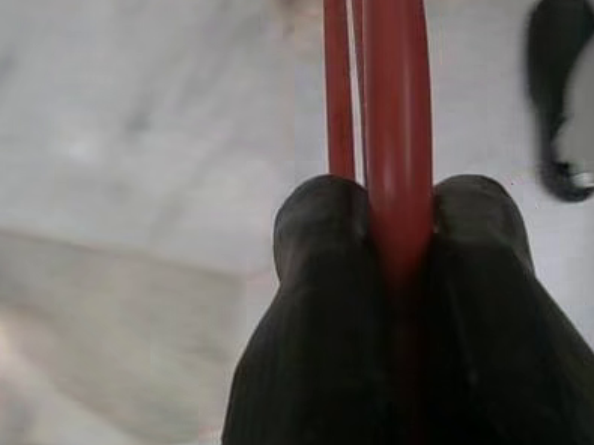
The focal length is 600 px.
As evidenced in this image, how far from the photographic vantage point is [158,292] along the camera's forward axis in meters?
0.68

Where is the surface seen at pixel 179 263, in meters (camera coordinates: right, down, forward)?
(-0.124, 0.044, 0.661)

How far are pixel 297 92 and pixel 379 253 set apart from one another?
0.53m

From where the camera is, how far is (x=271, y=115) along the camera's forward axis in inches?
23.70

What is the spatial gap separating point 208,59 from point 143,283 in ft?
0.83

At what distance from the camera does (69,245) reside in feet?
2.24

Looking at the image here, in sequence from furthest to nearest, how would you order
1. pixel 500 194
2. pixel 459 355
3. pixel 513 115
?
pixel 513 115
pixel 500 194
pixel 459 355

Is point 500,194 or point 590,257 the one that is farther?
point 590,257

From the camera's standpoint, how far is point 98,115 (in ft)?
2.09

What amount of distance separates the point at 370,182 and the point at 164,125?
1.880 ft

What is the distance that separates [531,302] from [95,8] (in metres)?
0.62

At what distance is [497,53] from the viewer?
0.54m

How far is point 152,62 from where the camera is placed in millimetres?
610

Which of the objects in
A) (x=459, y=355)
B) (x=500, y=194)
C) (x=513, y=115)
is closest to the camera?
(x=459, y=355)

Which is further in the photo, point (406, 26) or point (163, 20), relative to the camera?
point (163, 20)

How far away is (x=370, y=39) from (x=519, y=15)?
51.6 cm

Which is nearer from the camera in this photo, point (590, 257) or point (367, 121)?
point (367, 121)

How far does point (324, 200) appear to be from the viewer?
83mm

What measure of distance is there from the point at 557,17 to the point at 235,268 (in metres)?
0.40

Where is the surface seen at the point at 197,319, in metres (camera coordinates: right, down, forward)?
(-0.107, 0.106, 0.677)

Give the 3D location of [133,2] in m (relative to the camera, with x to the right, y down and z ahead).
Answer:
(-0.160, -0.216, 0.594)

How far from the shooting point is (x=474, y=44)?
1.795 feet

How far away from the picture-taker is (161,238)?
2.155 feet
